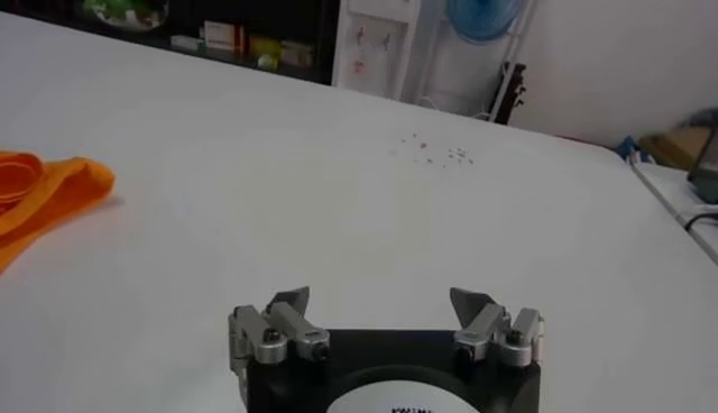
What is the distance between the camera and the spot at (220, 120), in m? 0.482 metres.
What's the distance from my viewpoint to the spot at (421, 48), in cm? 151.1 centimetres.
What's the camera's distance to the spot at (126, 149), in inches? 15.5 inches.
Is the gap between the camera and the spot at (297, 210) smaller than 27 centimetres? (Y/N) N.
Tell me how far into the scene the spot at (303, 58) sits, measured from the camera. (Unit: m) 1.745 metres.
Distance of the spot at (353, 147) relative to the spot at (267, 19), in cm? 156.3 centimetres.
